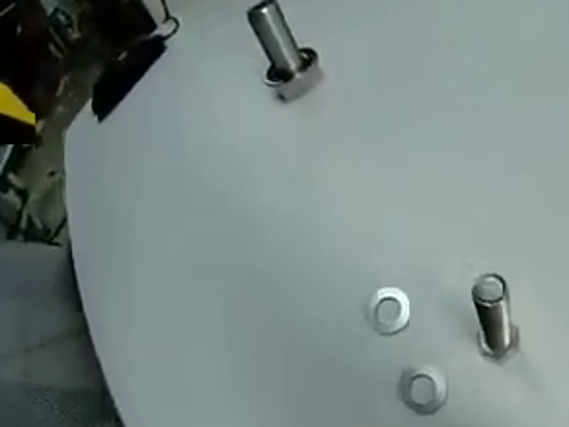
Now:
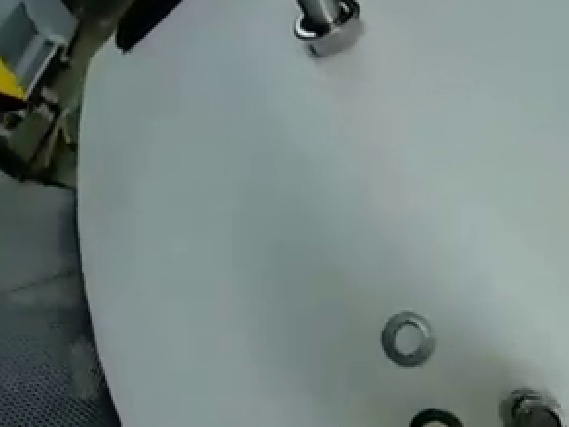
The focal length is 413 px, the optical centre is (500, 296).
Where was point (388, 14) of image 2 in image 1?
[344, 59]
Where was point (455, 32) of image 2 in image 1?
[400, 67]
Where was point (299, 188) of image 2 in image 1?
[282, 209]
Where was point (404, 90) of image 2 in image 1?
[363, 120]
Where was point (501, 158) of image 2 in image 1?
[450, 162]
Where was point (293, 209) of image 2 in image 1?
[279, 227]
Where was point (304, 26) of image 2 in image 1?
[271, 75]
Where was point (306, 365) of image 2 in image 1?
[303, 352]
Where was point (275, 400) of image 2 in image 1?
[277, 388]
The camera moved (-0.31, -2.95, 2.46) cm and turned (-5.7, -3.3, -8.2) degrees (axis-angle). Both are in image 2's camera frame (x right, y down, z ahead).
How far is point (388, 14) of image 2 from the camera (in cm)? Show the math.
Same point in image 1: (344, 59)
Lens distortion: too large to triangulate
Depth: about 18.4 cm
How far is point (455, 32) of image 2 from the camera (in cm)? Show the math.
Same point in image 1: (400, 67)
Lens distortion: too large to triangulate
Depth: about 17.7 cm
